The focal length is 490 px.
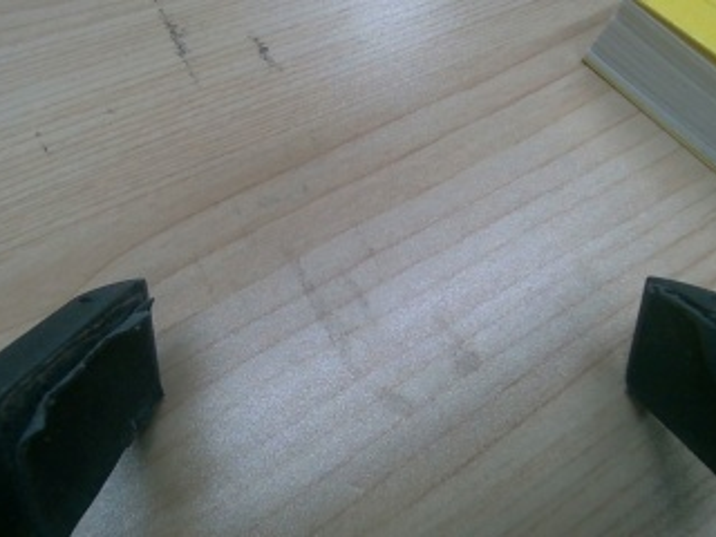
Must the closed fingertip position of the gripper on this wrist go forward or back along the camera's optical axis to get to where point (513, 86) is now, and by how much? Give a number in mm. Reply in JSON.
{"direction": "forward", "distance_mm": 20}

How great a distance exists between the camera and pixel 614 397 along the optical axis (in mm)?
97

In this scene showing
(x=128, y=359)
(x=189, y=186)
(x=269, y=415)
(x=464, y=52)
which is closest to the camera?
(x=128, y=359)

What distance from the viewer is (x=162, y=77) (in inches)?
5.16

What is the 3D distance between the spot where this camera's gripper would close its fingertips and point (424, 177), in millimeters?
31

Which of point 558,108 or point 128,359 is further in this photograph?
point 558,108

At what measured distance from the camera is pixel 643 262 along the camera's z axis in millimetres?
111

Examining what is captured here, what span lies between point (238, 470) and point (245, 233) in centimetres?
5.1

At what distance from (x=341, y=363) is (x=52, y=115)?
101 millimetres

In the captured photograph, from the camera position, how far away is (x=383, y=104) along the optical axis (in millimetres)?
129

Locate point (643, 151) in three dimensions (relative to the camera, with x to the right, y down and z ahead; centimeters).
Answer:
(7.2, -3.0, 12.5)

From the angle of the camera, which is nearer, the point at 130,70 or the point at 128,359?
the point at 128,359

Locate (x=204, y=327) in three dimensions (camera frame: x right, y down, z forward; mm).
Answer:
(-32, 12, 101)

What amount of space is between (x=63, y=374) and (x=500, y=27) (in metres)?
0.143

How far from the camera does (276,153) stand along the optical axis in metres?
0.121

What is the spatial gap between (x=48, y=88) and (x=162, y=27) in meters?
0.037

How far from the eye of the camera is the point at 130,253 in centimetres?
10.7

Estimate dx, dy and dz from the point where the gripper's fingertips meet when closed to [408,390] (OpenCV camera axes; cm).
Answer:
(0.4, 1.8, -1.6)

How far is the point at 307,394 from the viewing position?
95 mm

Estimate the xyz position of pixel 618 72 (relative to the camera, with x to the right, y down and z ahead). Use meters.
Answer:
(0.070, -0.053, 0.132)

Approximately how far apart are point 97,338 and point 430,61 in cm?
11.3

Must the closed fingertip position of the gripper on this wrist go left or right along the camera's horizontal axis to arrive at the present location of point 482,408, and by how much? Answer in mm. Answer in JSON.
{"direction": "right", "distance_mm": 18}

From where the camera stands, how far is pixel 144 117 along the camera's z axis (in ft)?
0.410

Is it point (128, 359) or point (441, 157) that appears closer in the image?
point (128, 359)

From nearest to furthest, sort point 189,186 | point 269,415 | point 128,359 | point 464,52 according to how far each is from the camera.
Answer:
point 128,359, point 269,415, point 189,186, point 464,52

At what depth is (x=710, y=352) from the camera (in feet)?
0.232
